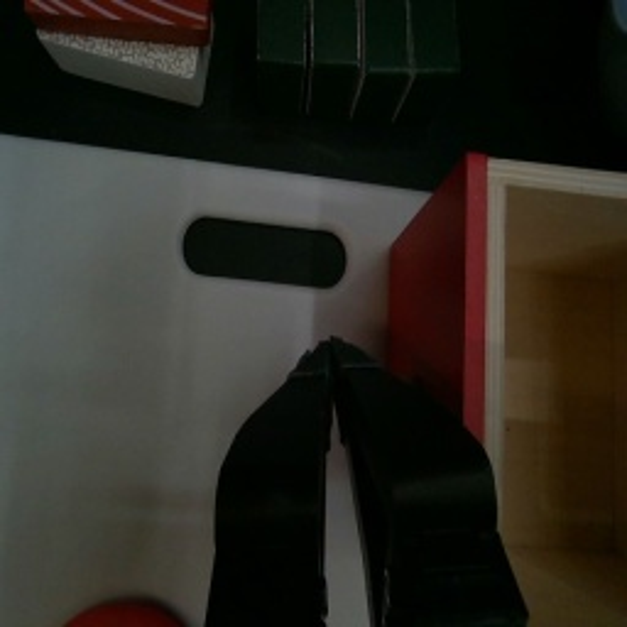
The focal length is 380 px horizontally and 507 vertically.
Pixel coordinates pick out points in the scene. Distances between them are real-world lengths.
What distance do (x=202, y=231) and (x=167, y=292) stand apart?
3.0cm

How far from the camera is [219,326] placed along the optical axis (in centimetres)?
19.8

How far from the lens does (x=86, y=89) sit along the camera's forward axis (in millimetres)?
200

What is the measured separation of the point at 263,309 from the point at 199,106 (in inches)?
3.51

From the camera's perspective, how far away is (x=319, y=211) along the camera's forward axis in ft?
0.68

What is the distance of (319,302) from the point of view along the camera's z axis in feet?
0.67

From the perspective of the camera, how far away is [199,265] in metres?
0.20

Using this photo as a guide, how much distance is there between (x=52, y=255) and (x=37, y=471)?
0.261 ft

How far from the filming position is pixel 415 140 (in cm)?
21.5

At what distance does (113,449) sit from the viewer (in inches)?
7.39

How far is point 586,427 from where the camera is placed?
0.678 ft

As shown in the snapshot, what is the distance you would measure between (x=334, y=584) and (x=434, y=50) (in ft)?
0.67

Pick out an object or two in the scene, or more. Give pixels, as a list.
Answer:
- red-and-white toy (123, 35)

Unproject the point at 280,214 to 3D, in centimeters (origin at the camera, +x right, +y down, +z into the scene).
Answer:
(-1.6, -4.0, 20.4)

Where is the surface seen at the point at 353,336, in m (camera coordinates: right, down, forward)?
(0.023, 0.009, 0.203)
